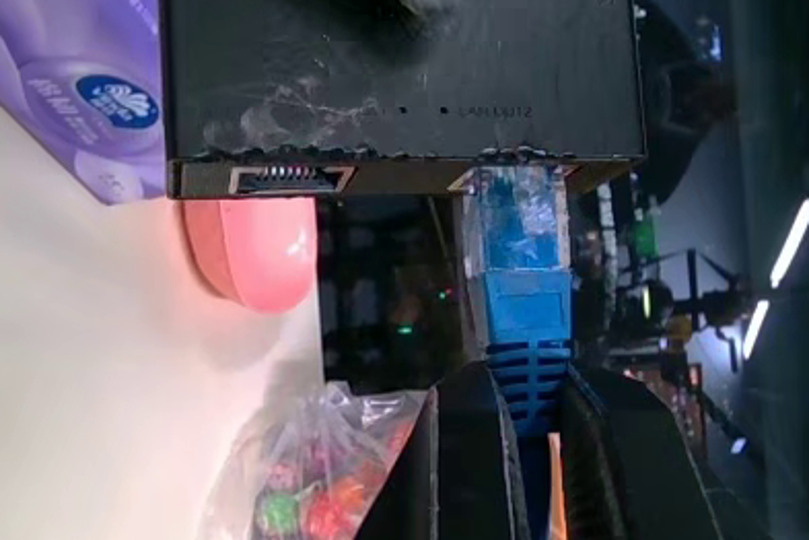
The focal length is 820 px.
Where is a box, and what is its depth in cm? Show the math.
Location: (315, 81)
Edge pixels: (162, 20), (630, 14)
Span in pixels = √((630 - 162)² + (20 - 14)²) = 468 px
Real span ≈ 5.9 cm
Distance from the camera = focal length × real span / span in pixels = 820 × 5.9 / 468 = 10.3 cm
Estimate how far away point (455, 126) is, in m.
0.099
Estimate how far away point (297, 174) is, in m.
0.097
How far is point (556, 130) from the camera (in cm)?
10.3
